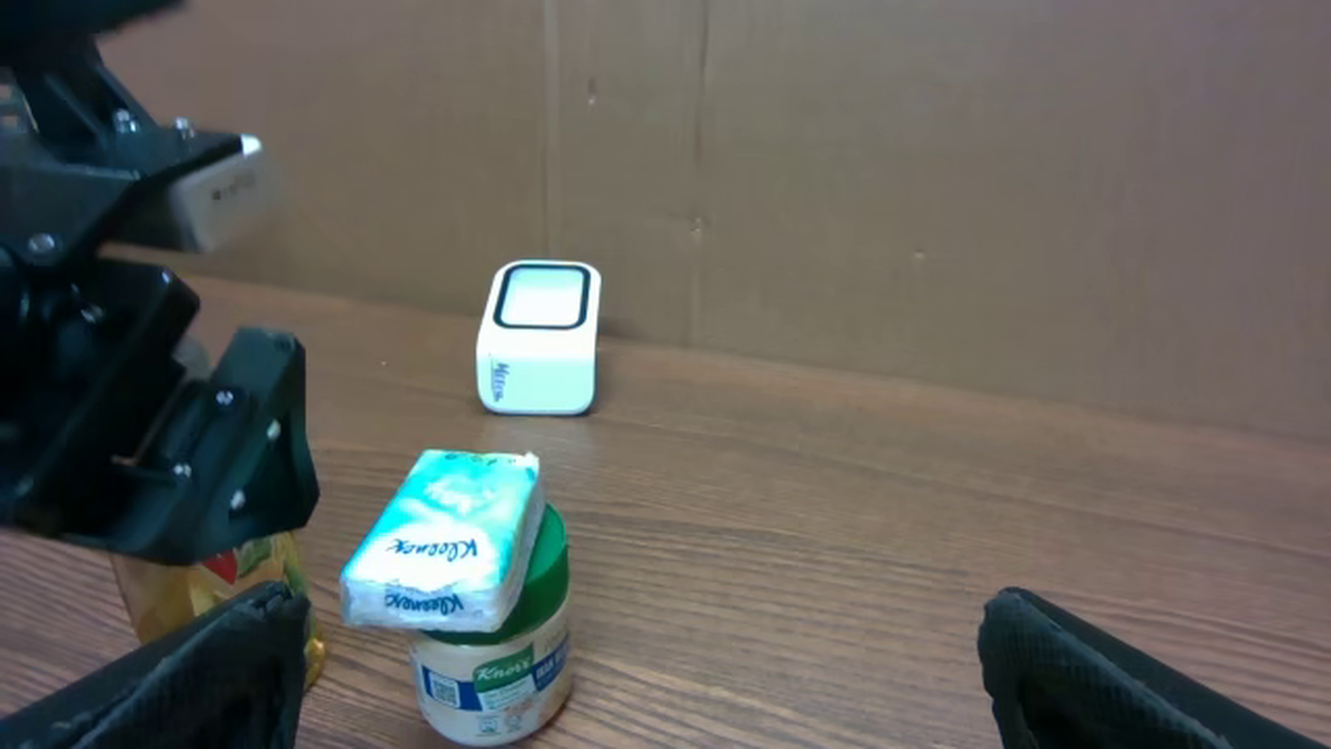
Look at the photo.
Q: Which half of the frame is the worse place to drop a tool that must not touch the Kleenex pack, right or left?
A: right
B: left
A: B: left
Q: From the point of view of a person staring straight into this camera, is the Kleenex pack toward their right or left?
A: right
B: left
A: A: right
